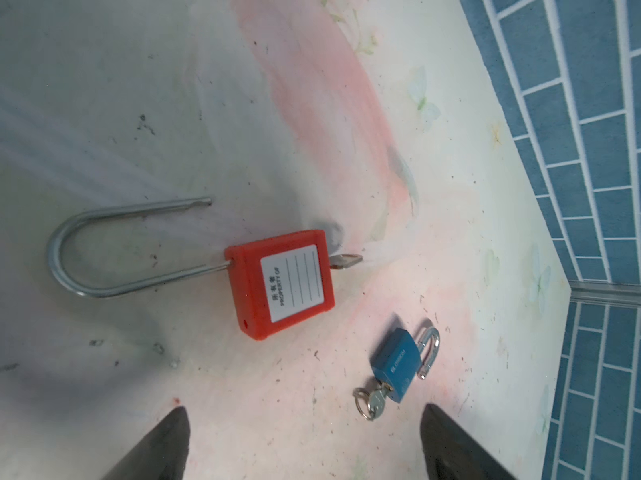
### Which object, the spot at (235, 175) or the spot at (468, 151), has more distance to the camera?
the spot at (468, 151)

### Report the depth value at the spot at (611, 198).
42.0 centimetres

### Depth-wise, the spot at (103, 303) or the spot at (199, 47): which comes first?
the spot at (103, 303)

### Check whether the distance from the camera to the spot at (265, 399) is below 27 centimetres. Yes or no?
yes

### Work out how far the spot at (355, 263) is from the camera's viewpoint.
17.9 centimetres

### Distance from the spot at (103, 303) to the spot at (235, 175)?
7.2 centimetres

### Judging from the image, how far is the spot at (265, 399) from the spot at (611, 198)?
54.2 centimetres

